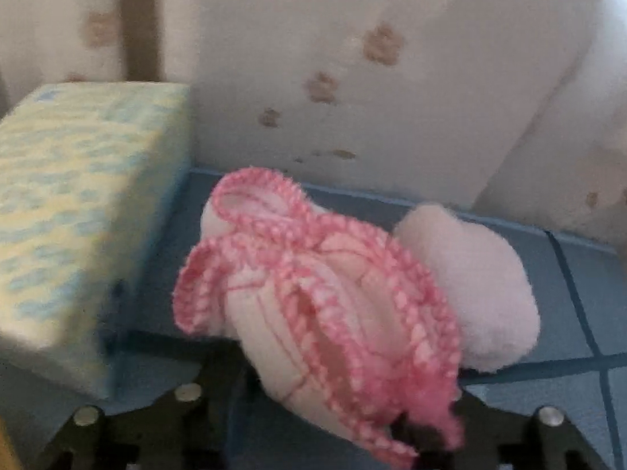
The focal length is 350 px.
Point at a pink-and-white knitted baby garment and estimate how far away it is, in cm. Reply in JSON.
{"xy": [346, 328], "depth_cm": 7.1}
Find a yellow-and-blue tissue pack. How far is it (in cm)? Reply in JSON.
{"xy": [27, 251], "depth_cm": 7.0}
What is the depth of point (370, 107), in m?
0.169
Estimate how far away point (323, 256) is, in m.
0.087
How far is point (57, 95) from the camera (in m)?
0.115
